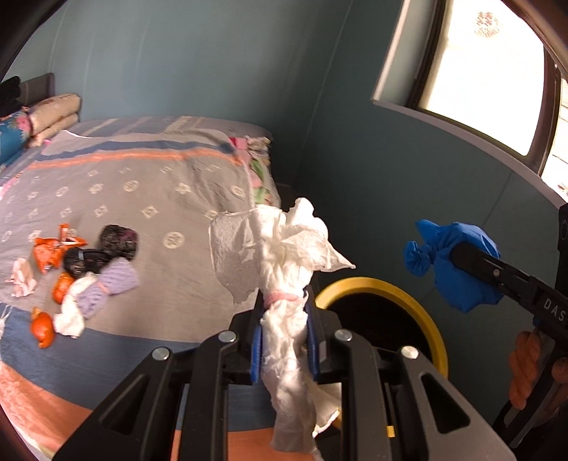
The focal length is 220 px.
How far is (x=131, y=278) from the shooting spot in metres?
0.297

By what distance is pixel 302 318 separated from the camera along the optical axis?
94 millimetres

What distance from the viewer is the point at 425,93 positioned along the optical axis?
1.998 ft

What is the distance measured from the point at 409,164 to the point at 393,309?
43.5 centimetres

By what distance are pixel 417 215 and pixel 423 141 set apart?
218 mm

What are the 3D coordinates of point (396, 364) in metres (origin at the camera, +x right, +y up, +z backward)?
(0.041, -0.045, -0.062)

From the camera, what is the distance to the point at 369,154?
76.2 cm

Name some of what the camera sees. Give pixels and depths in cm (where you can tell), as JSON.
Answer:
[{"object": "bed", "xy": [159, 184], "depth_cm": 51.7}, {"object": "window", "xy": [479, 71]}, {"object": "crumpled white paper towel wad", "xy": [280, 255], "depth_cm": 11.7}, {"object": "lilac wad", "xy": [117, 280], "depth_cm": 27.6}]

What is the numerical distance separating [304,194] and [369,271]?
928 millimetres

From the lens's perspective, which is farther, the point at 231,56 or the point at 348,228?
the point at 231,56

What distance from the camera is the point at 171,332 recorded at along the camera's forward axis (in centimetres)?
26.6

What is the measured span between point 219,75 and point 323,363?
5.708ft

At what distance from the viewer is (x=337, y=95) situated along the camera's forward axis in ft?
3.541

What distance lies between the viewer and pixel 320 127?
1.328 meters

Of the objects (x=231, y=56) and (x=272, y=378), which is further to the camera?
(x=231, y=56)

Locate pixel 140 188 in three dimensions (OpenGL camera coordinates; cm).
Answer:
(-38.9, 14.3, -48.5)

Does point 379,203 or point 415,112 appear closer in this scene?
point 415,112

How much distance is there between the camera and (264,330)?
0.293 ft
